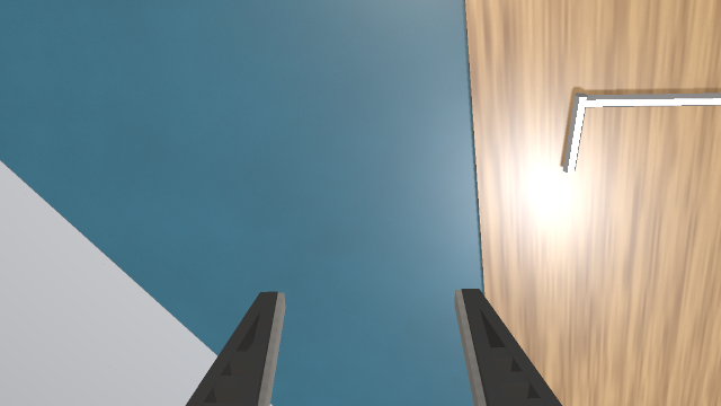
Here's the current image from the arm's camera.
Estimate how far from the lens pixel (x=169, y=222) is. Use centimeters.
25.7

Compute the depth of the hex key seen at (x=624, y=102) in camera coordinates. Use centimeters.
22.4

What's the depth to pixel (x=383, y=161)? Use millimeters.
243

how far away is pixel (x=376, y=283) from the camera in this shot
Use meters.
0.272

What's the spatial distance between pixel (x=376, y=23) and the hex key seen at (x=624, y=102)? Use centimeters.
9.2

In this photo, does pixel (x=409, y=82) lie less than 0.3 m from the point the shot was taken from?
Yes.

